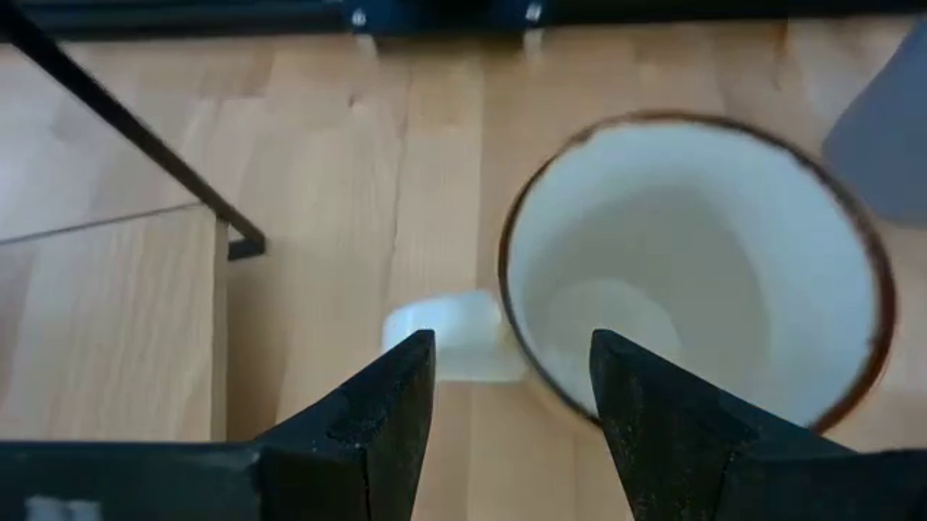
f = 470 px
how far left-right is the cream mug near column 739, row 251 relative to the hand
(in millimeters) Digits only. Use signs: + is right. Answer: +81
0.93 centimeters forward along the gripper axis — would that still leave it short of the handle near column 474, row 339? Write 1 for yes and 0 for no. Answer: 1
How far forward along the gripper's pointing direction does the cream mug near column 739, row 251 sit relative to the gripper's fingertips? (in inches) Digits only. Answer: 2.1
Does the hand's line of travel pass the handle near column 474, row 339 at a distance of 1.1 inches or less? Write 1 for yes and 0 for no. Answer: 1
